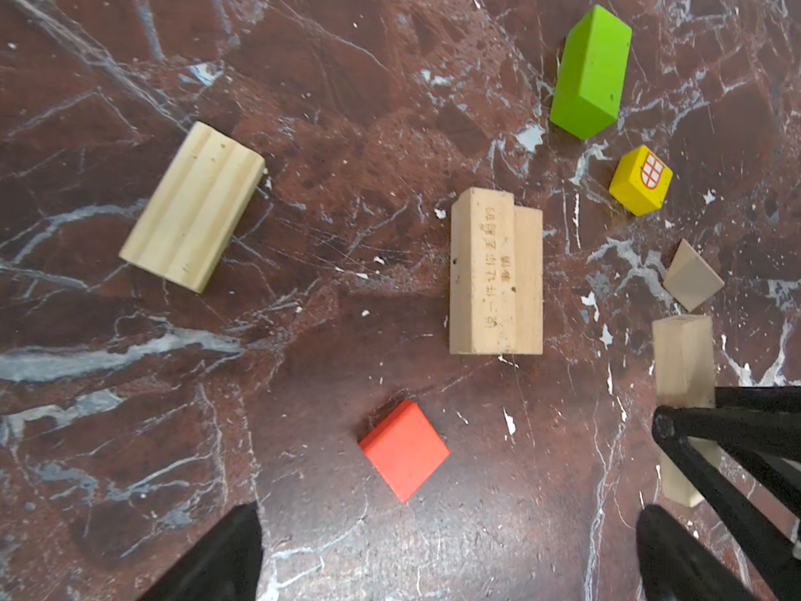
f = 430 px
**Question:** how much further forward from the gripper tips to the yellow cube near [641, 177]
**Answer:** 20.8 cm along the approach axis.

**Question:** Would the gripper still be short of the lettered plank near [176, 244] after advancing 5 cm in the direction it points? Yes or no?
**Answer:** Yes.

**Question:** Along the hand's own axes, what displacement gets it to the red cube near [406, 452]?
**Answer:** The TCP reaches the red cube near [406, 452] after a tool-frame translation of 1.9 cm left, 6.4 cm down and 8.4 cm forward.

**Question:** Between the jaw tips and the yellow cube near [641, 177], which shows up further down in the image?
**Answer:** In the image, the jaw tips appear further down.

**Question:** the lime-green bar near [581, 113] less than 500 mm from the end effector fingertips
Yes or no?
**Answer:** Yes.

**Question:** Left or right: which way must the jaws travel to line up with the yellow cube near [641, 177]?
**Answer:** Right.

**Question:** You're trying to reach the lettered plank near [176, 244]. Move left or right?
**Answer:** Should be left.

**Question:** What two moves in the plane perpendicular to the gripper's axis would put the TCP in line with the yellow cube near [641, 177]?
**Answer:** It's 12.2 cm right and 2.4 cm up in the gripper's frame.

